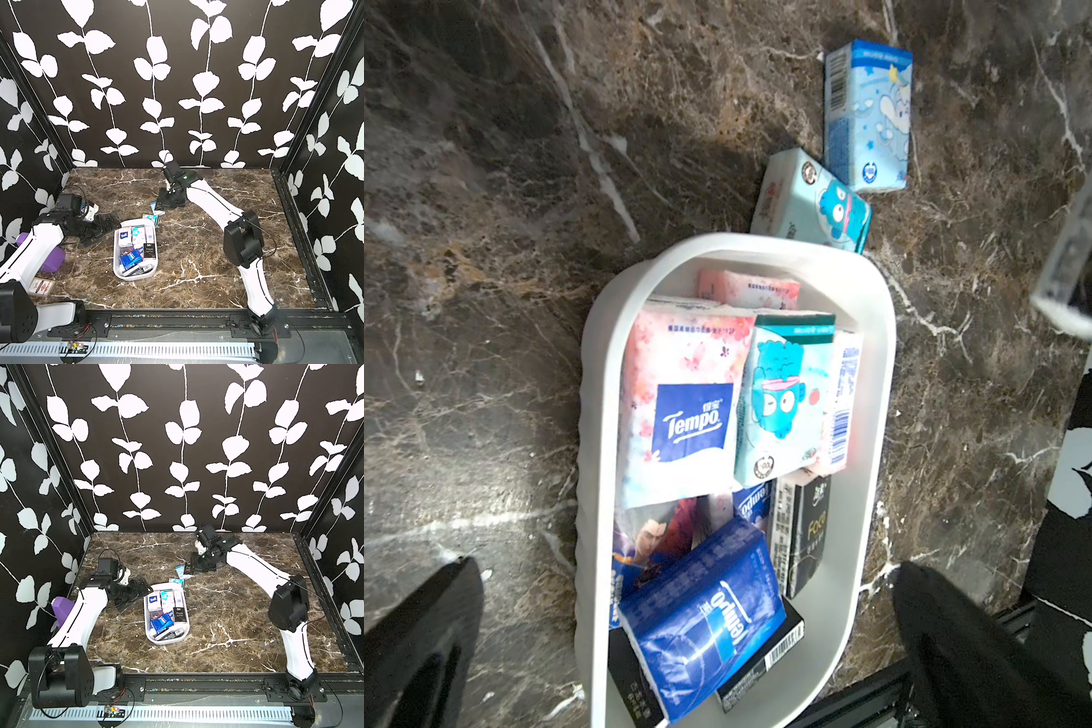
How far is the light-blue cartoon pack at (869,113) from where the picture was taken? 234mm.
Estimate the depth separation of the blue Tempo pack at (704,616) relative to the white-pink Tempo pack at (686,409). 30mm.
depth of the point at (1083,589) 701mm.
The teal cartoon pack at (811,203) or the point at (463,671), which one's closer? The point at (463,671).
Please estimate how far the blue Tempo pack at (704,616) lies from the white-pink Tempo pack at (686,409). 94mm.
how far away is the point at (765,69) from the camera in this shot 219mm.
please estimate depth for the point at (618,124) 178mm.
